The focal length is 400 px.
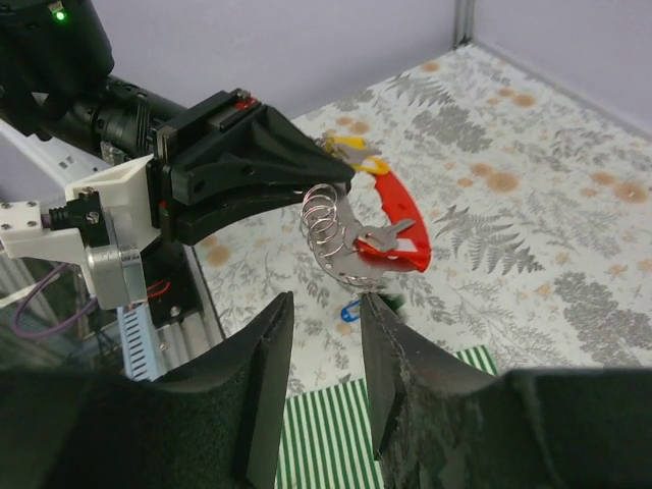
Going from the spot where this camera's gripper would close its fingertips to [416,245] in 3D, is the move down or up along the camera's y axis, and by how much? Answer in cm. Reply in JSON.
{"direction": "up", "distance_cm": 2.1}

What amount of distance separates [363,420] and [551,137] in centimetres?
54.7

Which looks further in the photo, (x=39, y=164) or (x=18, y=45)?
(x=39, y=164)

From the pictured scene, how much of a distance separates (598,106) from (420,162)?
0.33 meters

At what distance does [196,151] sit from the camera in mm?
227

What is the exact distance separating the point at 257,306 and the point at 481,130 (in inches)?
18.97

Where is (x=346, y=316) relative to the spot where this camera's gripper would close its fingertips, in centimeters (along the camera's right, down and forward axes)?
(2.3, 6.8, 36.3)

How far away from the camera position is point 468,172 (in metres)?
0.64

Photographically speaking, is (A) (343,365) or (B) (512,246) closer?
(A) (343,365)

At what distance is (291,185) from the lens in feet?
0.88

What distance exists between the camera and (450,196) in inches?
24.03

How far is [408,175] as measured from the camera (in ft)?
2.14

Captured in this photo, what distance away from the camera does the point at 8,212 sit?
17.5 cm

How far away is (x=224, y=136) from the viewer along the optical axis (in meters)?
0.24

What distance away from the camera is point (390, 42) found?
0.86 m

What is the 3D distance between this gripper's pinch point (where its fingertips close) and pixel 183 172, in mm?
115

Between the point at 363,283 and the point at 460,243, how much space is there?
1.182 feet

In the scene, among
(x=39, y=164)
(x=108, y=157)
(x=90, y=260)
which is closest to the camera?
(x=90, y=260)

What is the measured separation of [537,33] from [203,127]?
2.525 ft

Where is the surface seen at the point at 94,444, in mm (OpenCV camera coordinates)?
(-18, 15, 31)

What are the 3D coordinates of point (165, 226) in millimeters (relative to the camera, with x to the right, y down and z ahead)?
(-100, -14, 242)

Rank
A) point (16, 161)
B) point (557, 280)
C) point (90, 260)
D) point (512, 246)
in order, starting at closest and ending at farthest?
1. point (90, 260)
2. point (557, 280)
3. point (512, 246)
4. point (16, 161)

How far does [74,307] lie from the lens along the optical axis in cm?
63.3

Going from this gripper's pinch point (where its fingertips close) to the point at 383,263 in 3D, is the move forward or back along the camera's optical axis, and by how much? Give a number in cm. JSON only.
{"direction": "forward", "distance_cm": 9.0}

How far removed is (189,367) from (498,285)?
0.49 meters

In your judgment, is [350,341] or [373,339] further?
[350,341]

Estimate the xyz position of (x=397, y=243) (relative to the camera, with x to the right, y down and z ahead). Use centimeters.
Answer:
(4.2, -0.3, 24.3)
